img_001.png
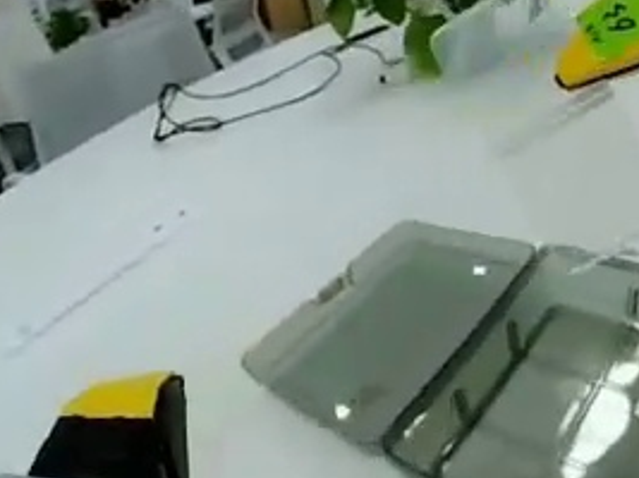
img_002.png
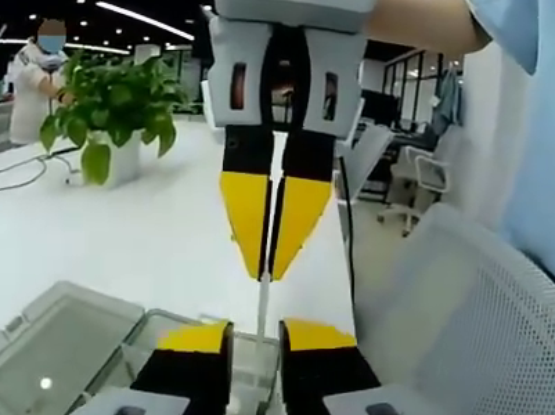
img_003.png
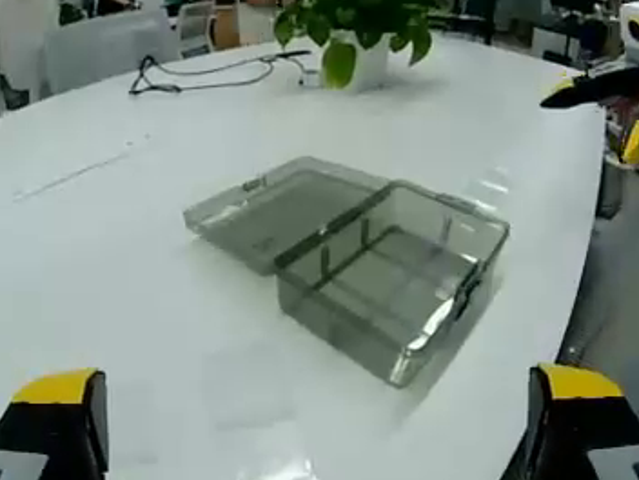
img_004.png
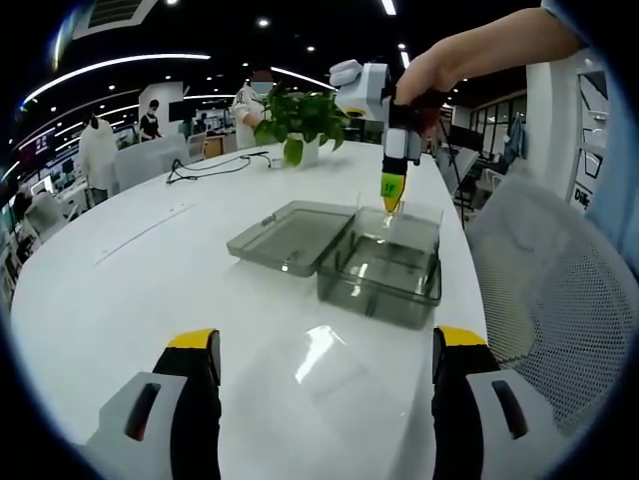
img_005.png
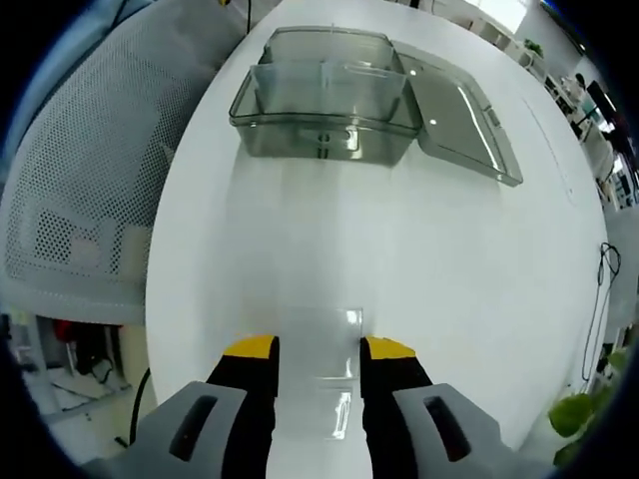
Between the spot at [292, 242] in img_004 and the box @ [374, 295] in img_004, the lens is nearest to the box @ [374, 295] in img_004.
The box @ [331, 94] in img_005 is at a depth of 5.3 in.
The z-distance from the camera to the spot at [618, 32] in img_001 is 5.4 in.
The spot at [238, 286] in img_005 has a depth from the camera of 5.1 in.
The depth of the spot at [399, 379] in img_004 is 5.3 in.
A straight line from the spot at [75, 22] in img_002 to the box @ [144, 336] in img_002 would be 239.9 in long.
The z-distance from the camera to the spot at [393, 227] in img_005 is 5.5 in.
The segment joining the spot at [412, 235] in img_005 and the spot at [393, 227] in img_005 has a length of 0.6 in.
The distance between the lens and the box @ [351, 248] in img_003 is 12.8 in.
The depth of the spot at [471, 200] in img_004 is 92.9 in.
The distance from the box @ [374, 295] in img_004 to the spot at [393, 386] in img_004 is 3.2 in.
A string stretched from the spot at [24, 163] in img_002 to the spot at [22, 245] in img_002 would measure 21.2 in.
